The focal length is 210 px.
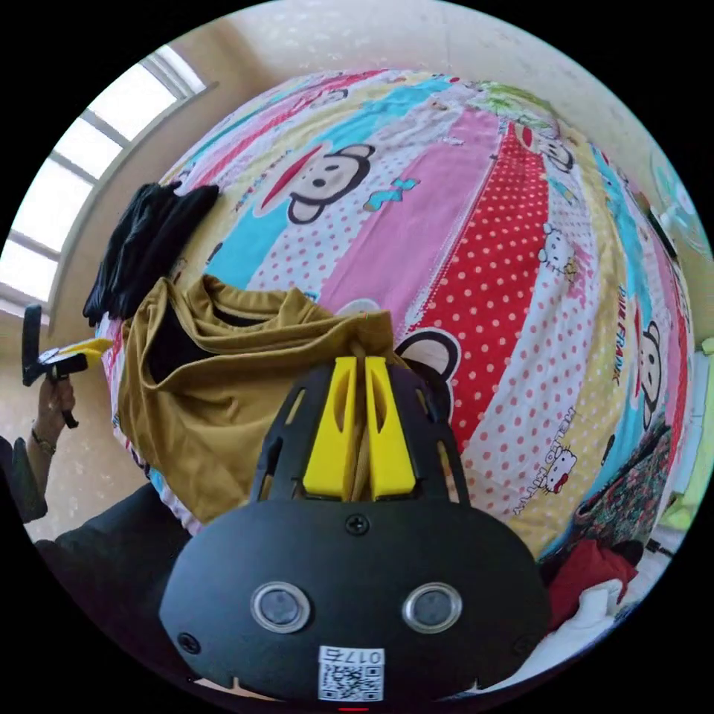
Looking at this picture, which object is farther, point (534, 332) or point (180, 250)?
point (180, 250)

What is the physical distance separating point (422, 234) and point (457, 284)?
0.076m

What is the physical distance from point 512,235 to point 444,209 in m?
0.095

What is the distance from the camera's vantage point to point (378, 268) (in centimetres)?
22.1

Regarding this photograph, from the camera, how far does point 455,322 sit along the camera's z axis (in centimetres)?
19.6

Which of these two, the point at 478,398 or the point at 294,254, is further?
the point at 294,254

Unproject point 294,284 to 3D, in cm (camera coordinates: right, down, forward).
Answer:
(-7.3, -9.8, 24.3)

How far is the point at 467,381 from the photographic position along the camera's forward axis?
7.40 inches

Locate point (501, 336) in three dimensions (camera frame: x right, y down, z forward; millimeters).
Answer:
(154, -28, 184)

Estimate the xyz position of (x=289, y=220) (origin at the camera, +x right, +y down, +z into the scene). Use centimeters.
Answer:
(-9.4, -21.0, 25.6)

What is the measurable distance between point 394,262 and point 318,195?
17.3 centimetres

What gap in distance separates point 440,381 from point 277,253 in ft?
0.866

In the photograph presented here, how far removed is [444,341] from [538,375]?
0.115 meters

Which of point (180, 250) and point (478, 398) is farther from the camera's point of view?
point (180, 250)

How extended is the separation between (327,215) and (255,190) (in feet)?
0.602

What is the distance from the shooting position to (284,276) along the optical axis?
9.75 inches

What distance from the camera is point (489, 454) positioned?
17.4 centimetres

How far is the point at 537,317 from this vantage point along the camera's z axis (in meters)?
0.173

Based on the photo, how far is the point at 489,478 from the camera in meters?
0.170

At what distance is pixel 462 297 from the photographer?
7.75 inches

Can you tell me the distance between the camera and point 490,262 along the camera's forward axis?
19.1cm
